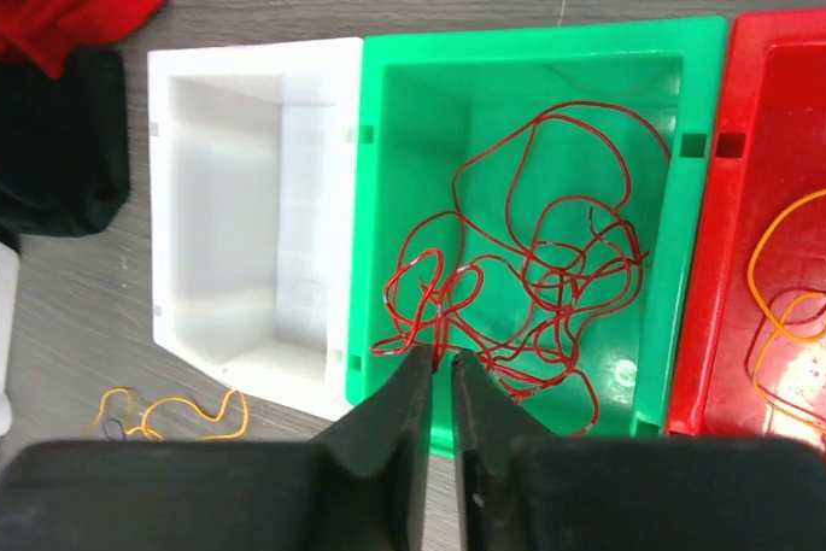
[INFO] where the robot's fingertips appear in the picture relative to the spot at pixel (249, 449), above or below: above
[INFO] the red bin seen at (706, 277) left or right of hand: right
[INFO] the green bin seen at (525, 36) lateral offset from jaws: right 3 cm
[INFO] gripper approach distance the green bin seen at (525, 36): 9 cm
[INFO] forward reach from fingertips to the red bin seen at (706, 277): 2 cm
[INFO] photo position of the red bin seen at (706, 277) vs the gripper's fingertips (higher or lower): higher
